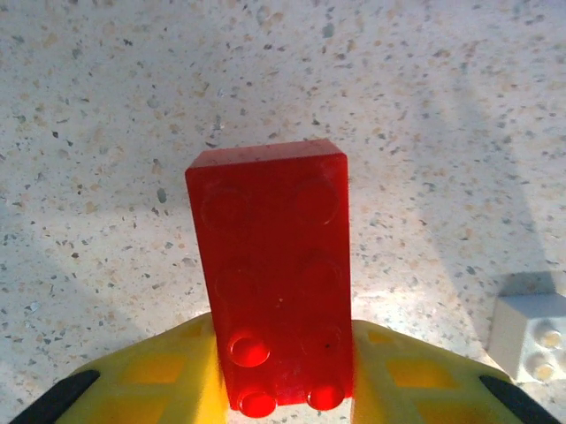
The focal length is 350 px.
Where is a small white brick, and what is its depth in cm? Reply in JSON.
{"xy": [527, 339], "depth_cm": 14.4}
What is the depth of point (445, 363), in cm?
6.6
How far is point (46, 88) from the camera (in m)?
0.12
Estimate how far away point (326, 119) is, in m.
0.13
